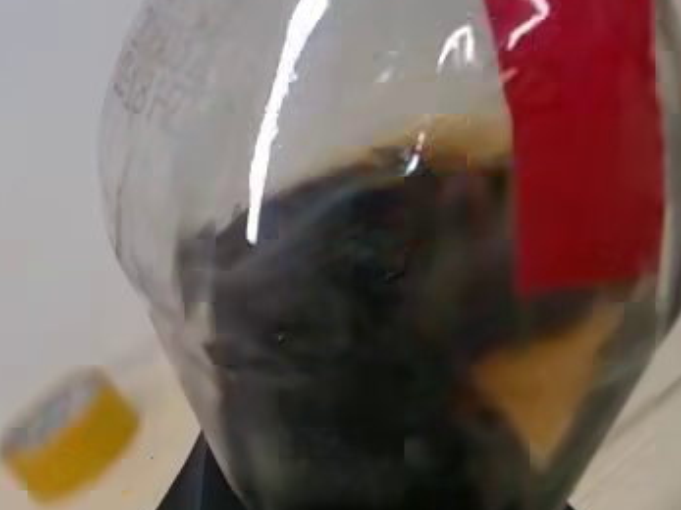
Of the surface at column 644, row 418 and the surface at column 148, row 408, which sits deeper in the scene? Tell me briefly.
Probably the surface at column 148, row 408.
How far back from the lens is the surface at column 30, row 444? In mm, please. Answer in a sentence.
The depth is 450 mm.
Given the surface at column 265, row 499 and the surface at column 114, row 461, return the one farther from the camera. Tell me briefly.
The surface at column 114, row 461, I'd say.
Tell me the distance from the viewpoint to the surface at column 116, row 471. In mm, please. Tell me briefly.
436 mm, roughly.
